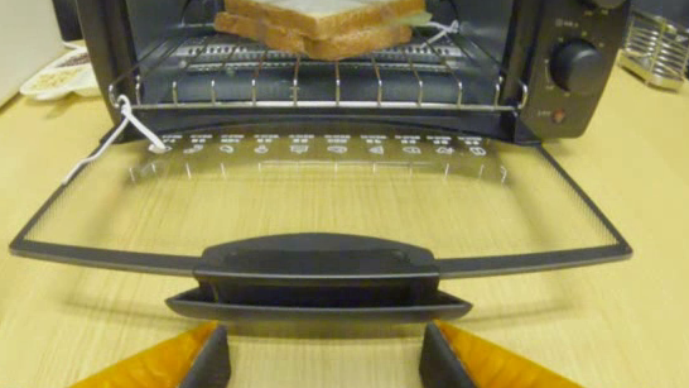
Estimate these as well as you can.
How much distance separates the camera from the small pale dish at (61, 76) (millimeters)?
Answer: 318 mm
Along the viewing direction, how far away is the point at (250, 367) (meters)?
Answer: 0.135 m
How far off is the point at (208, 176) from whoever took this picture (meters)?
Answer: 0.222 m
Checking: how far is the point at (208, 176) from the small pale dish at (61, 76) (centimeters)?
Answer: 25.1 cm
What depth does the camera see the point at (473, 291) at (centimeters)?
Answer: 16.6 cm
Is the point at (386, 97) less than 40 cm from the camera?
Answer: yes
